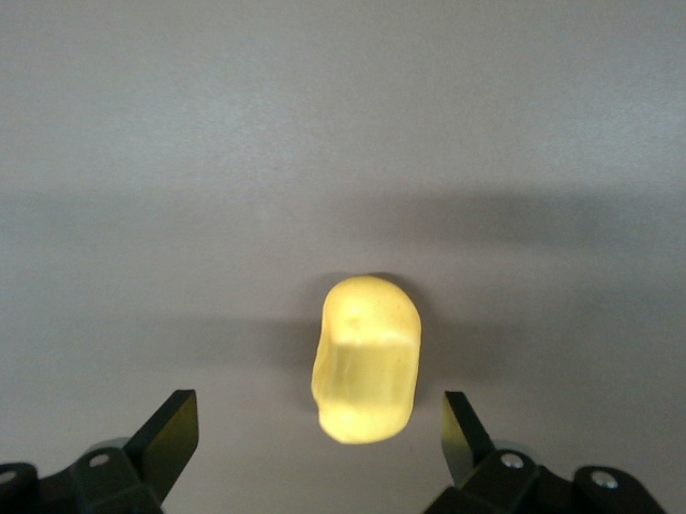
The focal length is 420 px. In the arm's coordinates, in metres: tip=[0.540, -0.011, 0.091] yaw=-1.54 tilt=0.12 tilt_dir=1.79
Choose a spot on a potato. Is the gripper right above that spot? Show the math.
Potato: at (367, 359)
Spot straight below the gripper: (339, 367)
Gap right in the image ≈ 0.015 m
Gap up in the image ≈ 0.006 m
Image right, in the arm's axes = (cos(yaw), sin(yaw)) = (cos(-1.54), sin(-1.54)) = (0.031, -1.000)
Image up, in the arm's axes = (-sin(yaw), cos(yaw)) = (1.000, 0.031)
Move = gap right × image right + gap up × image up = 0.015 × (0.031, -1.000) + 0.006 × (1.000, 0.031) = (0.006, -0.015) m
Target = tip + move = (0.540, -0.011) + (0.006, -0.015) = (0.546, -0.026) m
Length of the move = √(0.006² + (-0.015)²) = 0.016 m
Lined up (within 0.02 m)? 0.016 < 0.02, so yes
